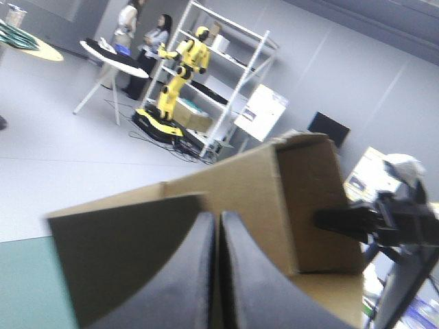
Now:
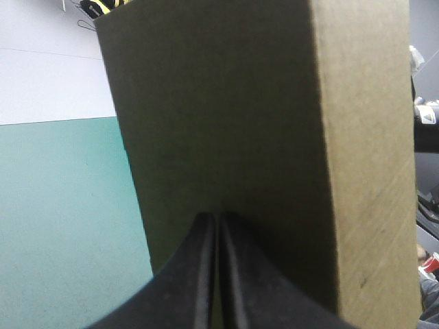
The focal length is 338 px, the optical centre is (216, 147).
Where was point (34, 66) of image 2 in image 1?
[91, 174]
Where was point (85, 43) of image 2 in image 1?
[134, 151]
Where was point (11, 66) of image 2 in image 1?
[71, 175]
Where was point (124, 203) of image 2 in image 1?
hidden
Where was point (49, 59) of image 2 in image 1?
[104, 167]
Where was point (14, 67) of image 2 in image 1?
[74, 176]
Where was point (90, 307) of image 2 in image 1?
out of view
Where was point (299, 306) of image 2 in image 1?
on the gripper
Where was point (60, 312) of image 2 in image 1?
out of view
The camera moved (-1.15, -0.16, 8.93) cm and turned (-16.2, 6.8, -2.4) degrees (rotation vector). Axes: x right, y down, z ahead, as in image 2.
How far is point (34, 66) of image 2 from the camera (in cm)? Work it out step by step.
Match in image 1: (91, 174)
Lens distortion: small
Without the rotation = (91, 174) rotated by (16.2, -6.8, 2.4) degrees = (41, 70)
Shift in x = 41 - 34 = 7 px, too small to triangulate
Depth by eye ≈ 245.1 cm
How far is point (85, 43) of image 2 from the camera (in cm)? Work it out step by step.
Match in image 1: (134, 151)
Lens distortion: small
Without the rotation = (134, 151) rotated by (16.2, -6.8, 2.4) degrees = (88, 47)
Shift in y = 47 - 43 = 4 px, too small to triangulate
Depth by eye ≈ 328.1 cm
